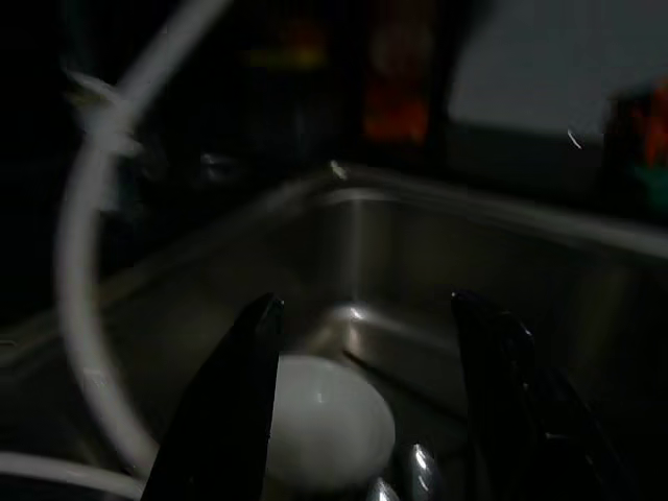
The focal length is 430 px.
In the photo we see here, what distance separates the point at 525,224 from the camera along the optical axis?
1.381 ft

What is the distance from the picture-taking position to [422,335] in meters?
0.509

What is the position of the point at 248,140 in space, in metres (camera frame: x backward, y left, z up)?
(-0.495, 0.102, 0.125)

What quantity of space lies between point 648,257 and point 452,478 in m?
0.261

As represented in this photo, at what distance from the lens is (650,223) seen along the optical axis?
1.242 ft

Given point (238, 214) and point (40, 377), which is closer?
point (40, 377)

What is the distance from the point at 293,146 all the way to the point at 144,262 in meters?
0.237

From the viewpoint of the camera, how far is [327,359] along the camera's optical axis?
501mm

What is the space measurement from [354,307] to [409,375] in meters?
0.108

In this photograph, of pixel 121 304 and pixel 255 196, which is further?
pixel 255 196

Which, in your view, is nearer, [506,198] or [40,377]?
[40,377]

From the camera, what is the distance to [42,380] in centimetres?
27.9

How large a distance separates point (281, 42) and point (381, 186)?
0.185 metres

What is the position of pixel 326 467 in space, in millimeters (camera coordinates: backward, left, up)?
(-365, 10, -186)

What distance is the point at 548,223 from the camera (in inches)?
16.21

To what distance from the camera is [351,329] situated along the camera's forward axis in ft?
1.748

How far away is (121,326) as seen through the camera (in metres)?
0.322
